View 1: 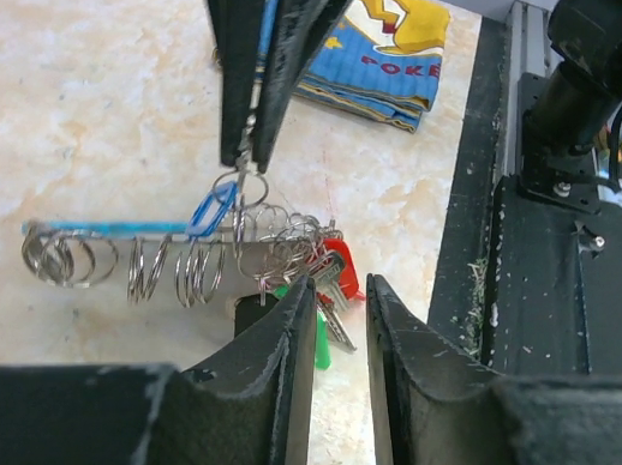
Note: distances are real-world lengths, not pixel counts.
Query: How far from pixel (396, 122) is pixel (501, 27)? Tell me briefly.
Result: It comes to 336 millimeters.
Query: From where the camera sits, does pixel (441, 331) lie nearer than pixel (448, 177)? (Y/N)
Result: Y
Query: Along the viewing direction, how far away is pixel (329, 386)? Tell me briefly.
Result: I'd say 253 millimeters.
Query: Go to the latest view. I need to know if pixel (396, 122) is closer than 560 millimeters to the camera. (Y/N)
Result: Y
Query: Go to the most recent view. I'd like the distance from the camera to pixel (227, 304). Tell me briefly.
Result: 272 millimeters.
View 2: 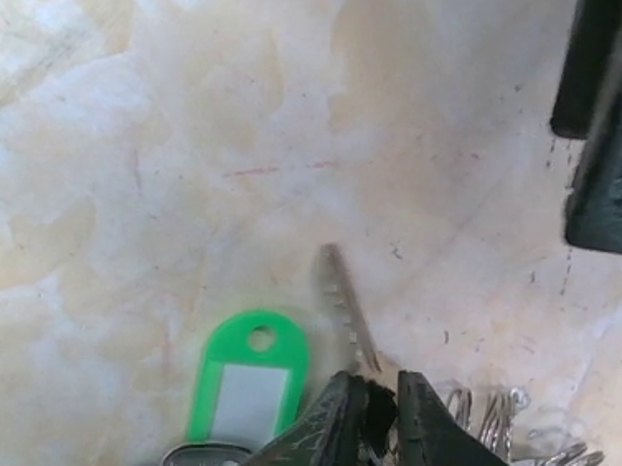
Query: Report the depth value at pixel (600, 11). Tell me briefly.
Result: Approximately 105 millimeters.
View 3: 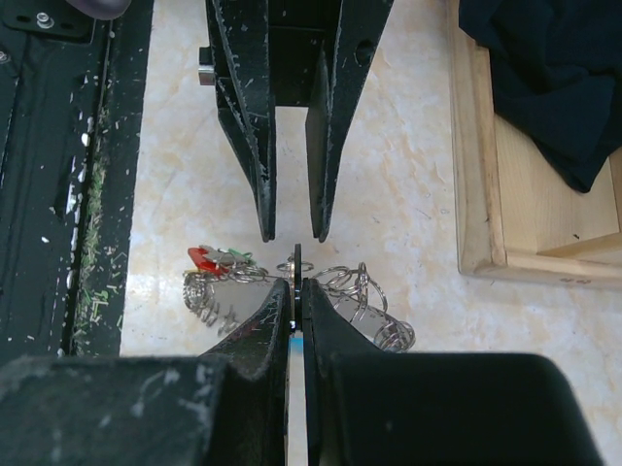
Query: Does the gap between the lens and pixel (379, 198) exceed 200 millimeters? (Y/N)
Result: Y
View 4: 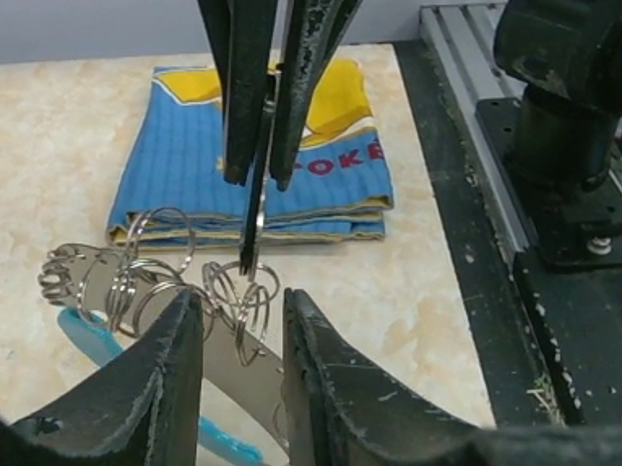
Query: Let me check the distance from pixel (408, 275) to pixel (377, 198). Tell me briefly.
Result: Just about 55 millimeters.
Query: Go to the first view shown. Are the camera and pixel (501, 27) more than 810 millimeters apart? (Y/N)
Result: N
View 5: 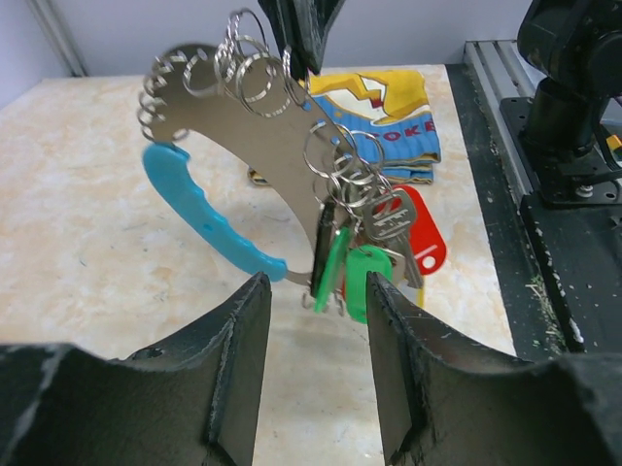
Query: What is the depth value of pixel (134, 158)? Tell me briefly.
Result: About 464 millimeters from the camera.
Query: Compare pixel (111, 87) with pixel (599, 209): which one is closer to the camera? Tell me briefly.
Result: Closer: pixel (599, 209)
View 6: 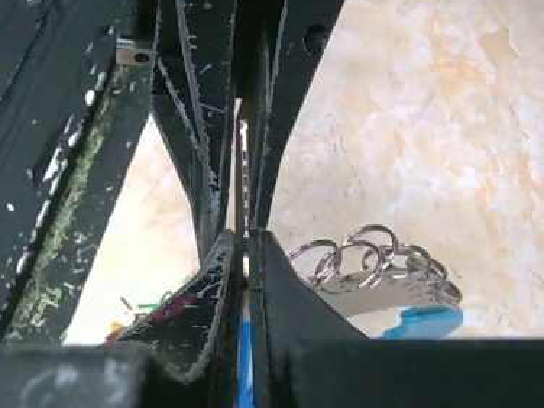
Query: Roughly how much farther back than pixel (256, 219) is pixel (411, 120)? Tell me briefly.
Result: Close to 230 millimeters.
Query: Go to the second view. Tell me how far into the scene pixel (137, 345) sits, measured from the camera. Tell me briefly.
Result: Close to 130 millimeters.
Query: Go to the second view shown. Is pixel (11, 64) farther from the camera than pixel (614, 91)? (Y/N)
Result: Y
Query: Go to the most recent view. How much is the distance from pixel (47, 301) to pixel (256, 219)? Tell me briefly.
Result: They're about 236 millimeters apart.
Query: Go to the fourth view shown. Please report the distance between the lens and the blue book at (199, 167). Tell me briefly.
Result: Close to 472 millimeters.
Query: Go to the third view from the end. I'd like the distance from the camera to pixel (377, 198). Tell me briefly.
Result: Around 428 millimeters.
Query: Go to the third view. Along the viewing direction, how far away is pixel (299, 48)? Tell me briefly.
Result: Roughly 169 millimeters from the viewpoint.
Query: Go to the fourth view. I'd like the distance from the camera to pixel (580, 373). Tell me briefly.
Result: I'd estimate 352 millimeters.
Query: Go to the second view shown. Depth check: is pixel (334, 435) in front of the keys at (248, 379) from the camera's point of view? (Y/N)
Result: Y
